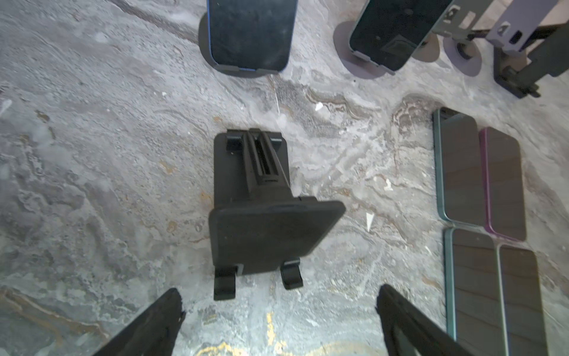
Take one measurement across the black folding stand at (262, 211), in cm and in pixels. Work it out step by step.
Real size ≈ 6.2 cm
Edges: (209, 216), (344, 205)
Apparent size = sqrt((344 - 209)^2 + (216 - 205)^2) = 135 px
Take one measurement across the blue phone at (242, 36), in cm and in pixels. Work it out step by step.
Real size ≈ 6.8 cm
Edges: (209, 36), (292, 36)
Apparent size = 292 - 209 = 83 px
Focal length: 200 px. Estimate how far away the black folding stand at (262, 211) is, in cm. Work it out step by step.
Depth = focal length * real size / apparent size = 200 * 6.2 / 135 = 9.2 cm
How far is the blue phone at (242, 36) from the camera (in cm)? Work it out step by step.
Depth = focal length * real size / apparent size = 200 * 6.8 / 83 = 16.4 cm
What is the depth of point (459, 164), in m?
0.252
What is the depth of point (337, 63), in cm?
24.2
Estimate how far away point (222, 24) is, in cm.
15.4
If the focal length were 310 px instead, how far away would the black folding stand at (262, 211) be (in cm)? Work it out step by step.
Depth = focal length * real size / apparent size = 310 * 6.2 / 135 = 14.2 cm
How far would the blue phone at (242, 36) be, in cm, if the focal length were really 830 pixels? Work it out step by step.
Depth = focal length * real size / apparent size = 830 * 6.8 / 83 = 68.0 cm
